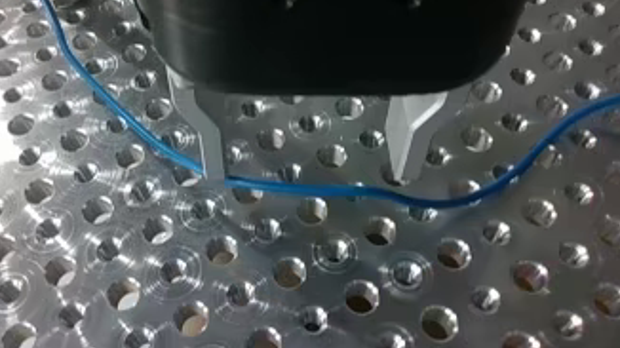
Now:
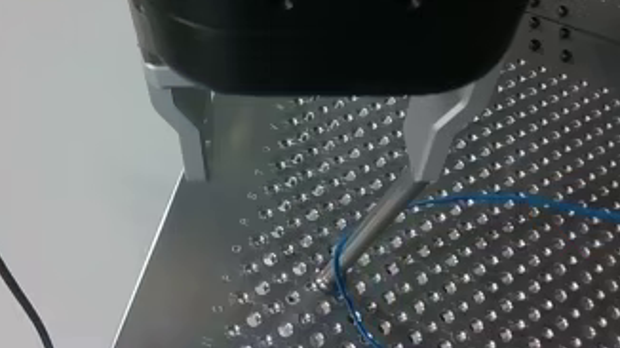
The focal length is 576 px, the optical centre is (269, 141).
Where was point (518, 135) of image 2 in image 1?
out of view
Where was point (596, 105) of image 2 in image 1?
out of view
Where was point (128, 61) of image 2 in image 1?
out of view
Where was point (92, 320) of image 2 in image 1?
out of view
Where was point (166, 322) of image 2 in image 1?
out of view
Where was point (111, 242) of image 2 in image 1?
out of view
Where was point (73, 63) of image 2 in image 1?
out of view
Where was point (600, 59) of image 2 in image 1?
out of view
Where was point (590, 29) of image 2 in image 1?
out of view
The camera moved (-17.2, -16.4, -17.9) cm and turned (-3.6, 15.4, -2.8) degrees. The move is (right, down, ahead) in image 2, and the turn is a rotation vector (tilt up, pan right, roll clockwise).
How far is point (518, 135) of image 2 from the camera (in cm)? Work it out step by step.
In image 1: out of view, so can't triangulate
Depth by eye ≈ 47.0 cm
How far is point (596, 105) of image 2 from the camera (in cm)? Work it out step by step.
In image 1: out of view, so can't triangulate
Depth by eye ≈ 50.6 cm
